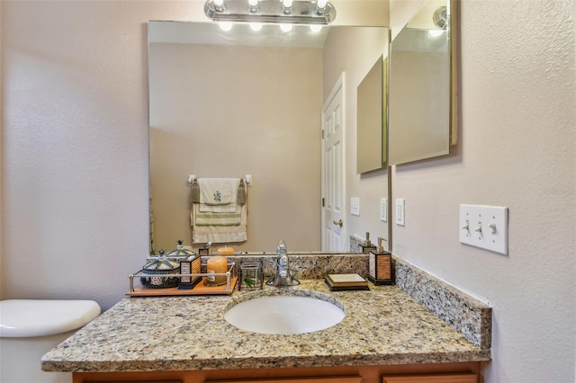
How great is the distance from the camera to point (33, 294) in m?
1.21

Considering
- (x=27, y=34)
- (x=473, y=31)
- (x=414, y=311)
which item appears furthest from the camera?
(x=27, y=34)

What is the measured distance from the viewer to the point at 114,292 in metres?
1.23

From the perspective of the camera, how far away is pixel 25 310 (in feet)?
3.56

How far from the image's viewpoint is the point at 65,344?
70 centimetres

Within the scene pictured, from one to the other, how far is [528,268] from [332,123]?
3.16ft

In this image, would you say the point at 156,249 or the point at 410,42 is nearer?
the point at 410,42

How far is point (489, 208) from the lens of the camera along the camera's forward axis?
26.0 inches

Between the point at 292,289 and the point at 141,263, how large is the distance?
678 mm

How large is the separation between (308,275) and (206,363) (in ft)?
2.16

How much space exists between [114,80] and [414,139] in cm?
125

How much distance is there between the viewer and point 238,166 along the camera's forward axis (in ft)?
4.22

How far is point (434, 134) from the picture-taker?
86cm

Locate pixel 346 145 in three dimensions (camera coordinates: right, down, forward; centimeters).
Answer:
(29, -22, 136)

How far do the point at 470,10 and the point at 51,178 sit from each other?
5.31 ft

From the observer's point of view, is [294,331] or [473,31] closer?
[473,31]

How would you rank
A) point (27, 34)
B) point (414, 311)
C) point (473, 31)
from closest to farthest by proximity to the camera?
point (473, 31) → point (414, 311) → point (27, 34)

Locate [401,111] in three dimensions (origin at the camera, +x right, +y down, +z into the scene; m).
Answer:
(0.45, -0.32, 1.11)

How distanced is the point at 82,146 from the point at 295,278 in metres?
1.08

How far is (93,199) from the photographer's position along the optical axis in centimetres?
122

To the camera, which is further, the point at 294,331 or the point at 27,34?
the point at 27,34

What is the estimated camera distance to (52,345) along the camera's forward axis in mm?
998

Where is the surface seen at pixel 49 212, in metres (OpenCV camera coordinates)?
(-1.02, 0.09, 1.21)
